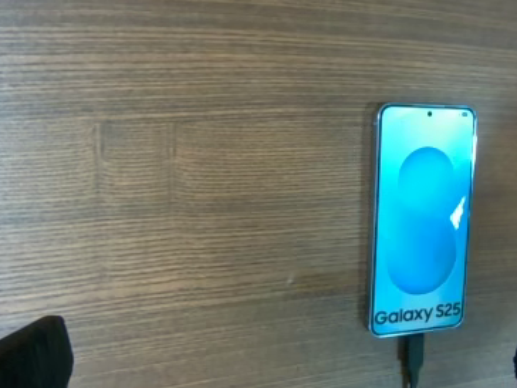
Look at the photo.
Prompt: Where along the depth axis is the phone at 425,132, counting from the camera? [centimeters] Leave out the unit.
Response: 28.7

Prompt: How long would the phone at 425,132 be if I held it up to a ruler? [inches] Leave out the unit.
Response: 5.7

